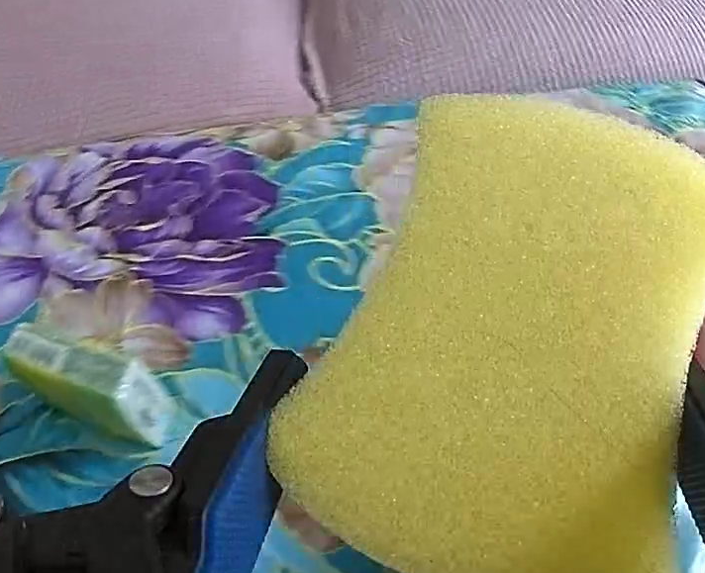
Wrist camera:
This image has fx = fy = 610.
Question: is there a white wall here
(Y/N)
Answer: N

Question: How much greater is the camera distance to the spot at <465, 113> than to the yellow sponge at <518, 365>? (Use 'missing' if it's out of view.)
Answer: 0.023 metres

